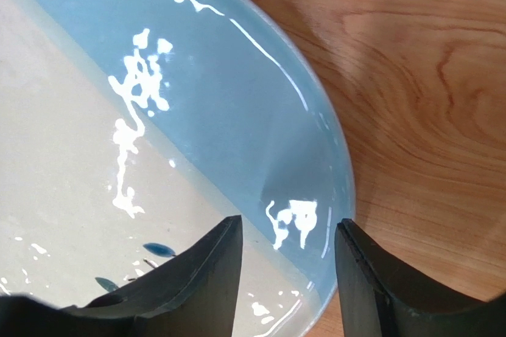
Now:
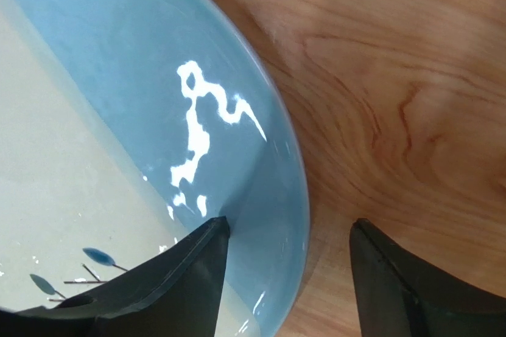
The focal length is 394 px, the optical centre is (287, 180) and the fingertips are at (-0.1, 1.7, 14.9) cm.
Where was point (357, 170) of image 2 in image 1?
[403, 132]
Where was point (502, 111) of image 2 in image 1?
out of view
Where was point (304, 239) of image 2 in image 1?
[350, 209]
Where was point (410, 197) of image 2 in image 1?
[457, 153]
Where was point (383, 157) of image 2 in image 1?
[427, 117]
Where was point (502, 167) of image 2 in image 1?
out of view
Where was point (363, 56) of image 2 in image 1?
[397, 24]
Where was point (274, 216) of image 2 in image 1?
[320, 188]
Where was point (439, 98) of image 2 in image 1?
[476, 54]
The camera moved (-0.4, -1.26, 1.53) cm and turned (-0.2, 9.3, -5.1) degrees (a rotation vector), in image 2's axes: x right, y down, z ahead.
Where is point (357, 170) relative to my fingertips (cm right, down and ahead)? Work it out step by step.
Match in image 1: (403, 132)
Lens distortion: small
Corrected for the turn = (403, 132) rotated by (0.2, -9.3, 5.1) degrees = (340, 140)
Parallax in y = 140 - 170 = -30 px
Pixels from centre = 140 - 180 = -40 px
Depth = (focal length · move down - pixels from centre · move ahead) / parallax = (394 · (-1.26) - (-40) · 1.53) / (-30) = (-496.44 - (-61.2)) / (-30) = -435.24 / (-30) = 14.5 cm
Right of the camera = (x - centre x) · depth / focal length = (357 - 287) · 14.5 / 394 = 2.6 cm
Down from the camera = (y - centre y) · depth / focal length = (170 - 180) · 14.5 / 394 = -0.4 cm
From the fingertips = (right, down, depth) - fingertips = (2.6, -0.4, 14.5) - (-0.1, 1.7, 14.9) = (2.7, -2.1, -0.4) cm
Is that point where the fingertips would close? maybe
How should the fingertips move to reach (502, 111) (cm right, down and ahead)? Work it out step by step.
Match in image 1: out of view, so can't triangulate
Estimated depth ≈ 13.0 cm
Right of the camera = (x - centre x) · depth / focal length = (502 - 287) · 13.0 / 394 = 7.1 cm
Down from the camera = (y - centre y) · depth / focal length = (111 - 180) · 13.0 / 394 = -2.3 cm
From the fingertips = (right, down, depth) - fingertips = (7.1, -2.3, 13.0) - (-0.1, 1.7, 14.9) = (7.2, -4.0, -1.9) cm
Is that point where the fingertips would close? no
